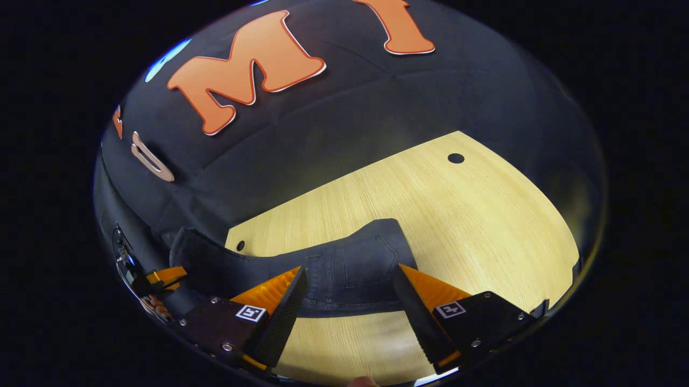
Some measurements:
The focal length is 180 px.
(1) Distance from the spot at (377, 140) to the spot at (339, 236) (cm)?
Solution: Estimated: 32.0 centimeters.
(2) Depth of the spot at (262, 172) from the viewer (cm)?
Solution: Approximately 47.1 centimeters.
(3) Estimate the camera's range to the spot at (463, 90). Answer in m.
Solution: Roughly 0.335 meters.
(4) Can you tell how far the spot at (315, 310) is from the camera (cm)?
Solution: The camera is 27.1 centimeters from the spot at (315, 310).
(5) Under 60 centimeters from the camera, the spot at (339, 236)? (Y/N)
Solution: Y
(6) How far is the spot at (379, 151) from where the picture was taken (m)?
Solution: Around 0.509 meters.
